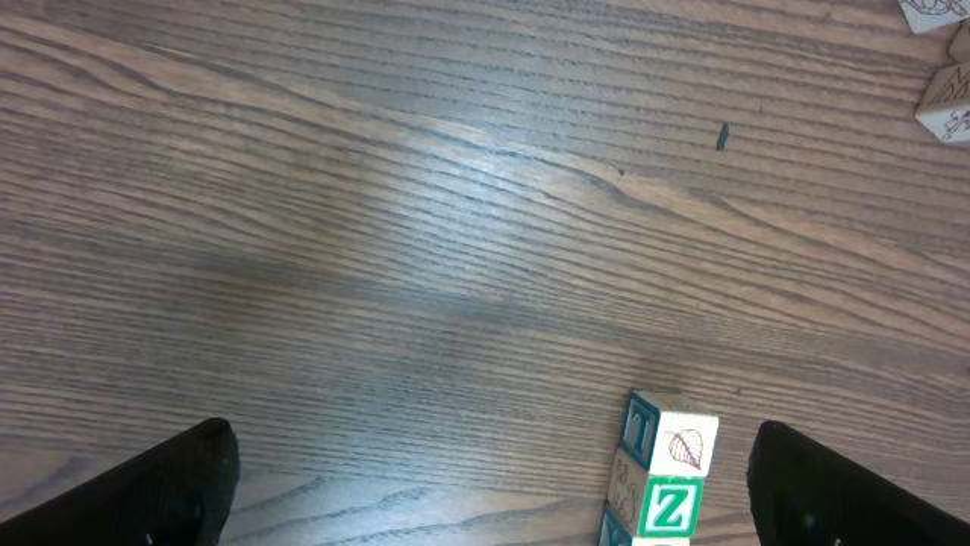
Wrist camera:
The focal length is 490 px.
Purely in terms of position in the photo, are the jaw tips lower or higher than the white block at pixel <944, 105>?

Lower.

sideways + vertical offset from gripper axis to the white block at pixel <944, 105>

Right by 236 mm, up by 40 mm.

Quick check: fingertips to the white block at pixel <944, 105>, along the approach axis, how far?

194 mm.

